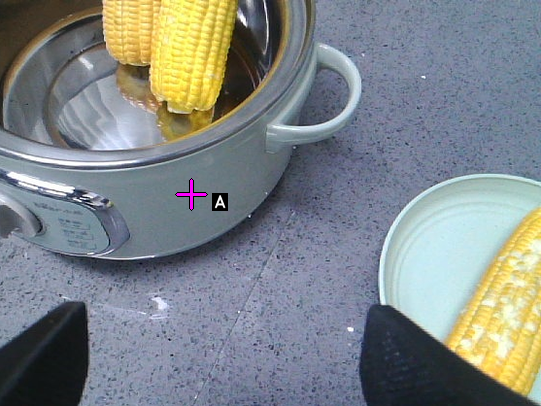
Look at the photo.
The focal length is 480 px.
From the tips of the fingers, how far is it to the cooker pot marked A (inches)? Around 6.2 in, I'd say.
